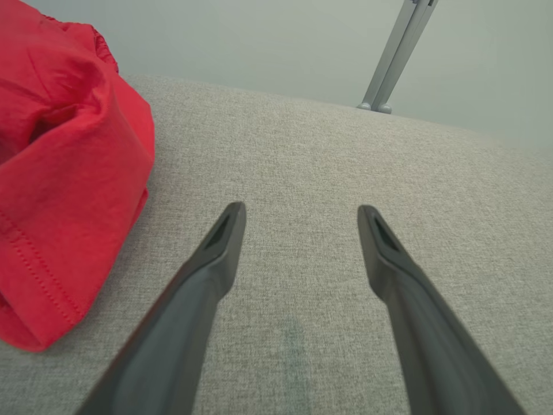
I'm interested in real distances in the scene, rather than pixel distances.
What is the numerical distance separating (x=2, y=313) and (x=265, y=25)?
534 millimetres

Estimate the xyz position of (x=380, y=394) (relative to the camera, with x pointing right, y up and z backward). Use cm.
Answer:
(5.2, -9.3, -13.8)

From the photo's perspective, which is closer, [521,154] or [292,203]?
[292,203]

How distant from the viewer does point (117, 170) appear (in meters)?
0.128

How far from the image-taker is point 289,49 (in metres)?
0.538

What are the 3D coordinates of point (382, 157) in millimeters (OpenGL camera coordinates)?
(105, 50, -273)

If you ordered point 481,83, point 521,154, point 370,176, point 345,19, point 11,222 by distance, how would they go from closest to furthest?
1. point 11,222
2. point 370,176
3. point 521,154
4. point 345,19
5. point 481,83

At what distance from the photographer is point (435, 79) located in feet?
2.101

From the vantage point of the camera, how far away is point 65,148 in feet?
0.363

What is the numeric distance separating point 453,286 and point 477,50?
0.668m

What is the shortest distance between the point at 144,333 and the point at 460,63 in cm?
80.2

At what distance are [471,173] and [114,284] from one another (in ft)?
1.086

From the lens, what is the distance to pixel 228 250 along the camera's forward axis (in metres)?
0.088

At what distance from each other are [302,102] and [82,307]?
0.966 feet

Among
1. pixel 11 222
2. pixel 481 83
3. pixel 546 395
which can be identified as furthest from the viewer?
pixel 481 83

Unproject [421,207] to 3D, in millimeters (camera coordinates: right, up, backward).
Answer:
(122, 0, -231)

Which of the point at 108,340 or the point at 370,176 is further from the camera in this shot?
the point at 370,176

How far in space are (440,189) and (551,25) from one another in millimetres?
676

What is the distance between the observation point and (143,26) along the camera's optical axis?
45.7 centimetres

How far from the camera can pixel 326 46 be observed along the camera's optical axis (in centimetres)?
55.0

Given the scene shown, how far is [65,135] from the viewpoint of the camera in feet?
0.358

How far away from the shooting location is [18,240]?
116 mm

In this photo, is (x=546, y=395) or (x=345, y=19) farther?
(x=345, y=19)
